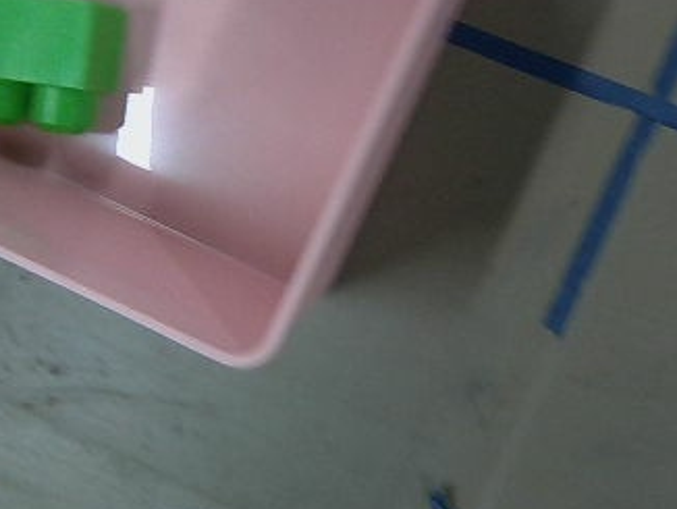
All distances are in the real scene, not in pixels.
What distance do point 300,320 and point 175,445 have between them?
0.083 meters

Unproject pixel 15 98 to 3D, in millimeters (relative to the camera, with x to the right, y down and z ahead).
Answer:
(-135, -66, 412)

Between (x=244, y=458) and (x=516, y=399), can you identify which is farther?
(x=244, y=458)

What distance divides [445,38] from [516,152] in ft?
0.186

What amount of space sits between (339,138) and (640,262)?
0.138 m

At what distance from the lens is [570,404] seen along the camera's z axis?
0.415 metres

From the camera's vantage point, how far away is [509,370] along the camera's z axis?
0.417m

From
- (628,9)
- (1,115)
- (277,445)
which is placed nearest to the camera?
(628,9)

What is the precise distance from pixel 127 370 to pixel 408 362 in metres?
0.128

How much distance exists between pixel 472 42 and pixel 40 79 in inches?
6.99

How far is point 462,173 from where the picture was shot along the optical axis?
0.408m

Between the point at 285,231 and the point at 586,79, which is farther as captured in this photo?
the point at 285,231

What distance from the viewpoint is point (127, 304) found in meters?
0.317

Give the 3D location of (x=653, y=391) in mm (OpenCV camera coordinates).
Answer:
(134, 59, 407)

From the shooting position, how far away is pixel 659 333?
402 millimetres

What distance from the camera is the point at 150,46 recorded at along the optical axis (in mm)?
423

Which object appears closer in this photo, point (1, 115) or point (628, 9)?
point (628, 9)

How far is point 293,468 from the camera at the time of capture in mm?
443

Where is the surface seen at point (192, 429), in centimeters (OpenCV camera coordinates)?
(-6.6, 7.8, 44.9)

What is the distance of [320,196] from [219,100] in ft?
0.199

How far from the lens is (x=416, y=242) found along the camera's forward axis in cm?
41.6

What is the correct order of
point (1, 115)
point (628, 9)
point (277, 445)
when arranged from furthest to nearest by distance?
point (277, 445)
point (1, 115)
point (628, 9)

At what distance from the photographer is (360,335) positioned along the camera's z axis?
42.7 centimetres
